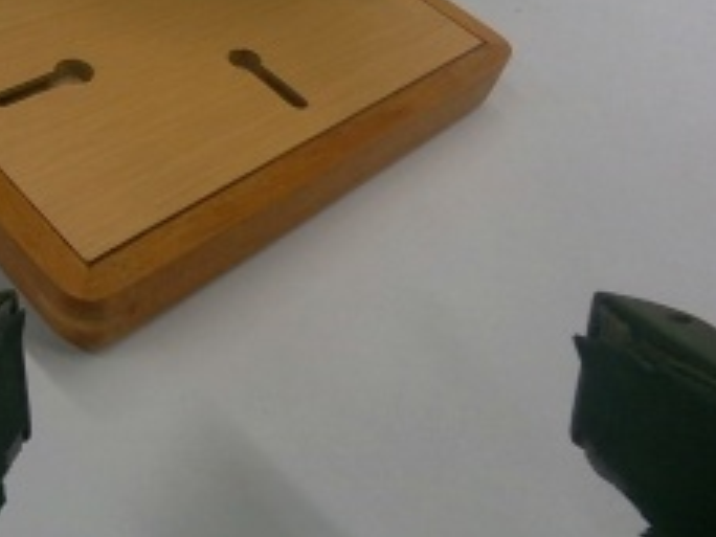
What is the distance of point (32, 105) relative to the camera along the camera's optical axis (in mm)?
156

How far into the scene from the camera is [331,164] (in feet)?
0.572

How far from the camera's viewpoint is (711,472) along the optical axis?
0.077m

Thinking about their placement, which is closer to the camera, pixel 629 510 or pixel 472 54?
pixel 629 510

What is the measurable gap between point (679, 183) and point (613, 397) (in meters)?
0.183

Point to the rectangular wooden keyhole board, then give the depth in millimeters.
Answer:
(174, 102), 171 millimeters

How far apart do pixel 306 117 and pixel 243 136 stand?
0.065ft

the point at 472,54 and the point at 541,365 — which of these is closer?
the point at 541,365

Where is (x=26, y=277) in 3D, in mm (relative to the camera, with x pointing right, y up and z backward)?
(-72, -2, -139)

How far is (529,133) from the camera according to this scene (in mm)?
243

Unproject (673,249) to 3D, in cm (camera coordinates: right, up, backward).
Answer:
(9.5, 0.5, -22.8)

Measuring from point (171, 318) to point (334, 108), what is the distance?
0.073 metres

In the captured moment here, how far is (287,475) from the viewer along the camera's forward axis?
145mm

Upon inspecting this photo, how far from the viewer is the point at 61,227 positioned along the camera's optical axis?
13.8cm

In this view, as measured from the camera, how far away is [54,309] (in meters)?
0.136

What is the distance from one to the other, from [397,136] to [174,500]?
116 millimetres

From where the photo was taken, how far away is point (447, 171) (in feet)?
0.718

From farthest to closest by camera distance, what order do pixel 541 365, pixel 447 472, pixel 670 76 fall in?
pixel 670 76 > pixel 541 365 > pixel 447 472
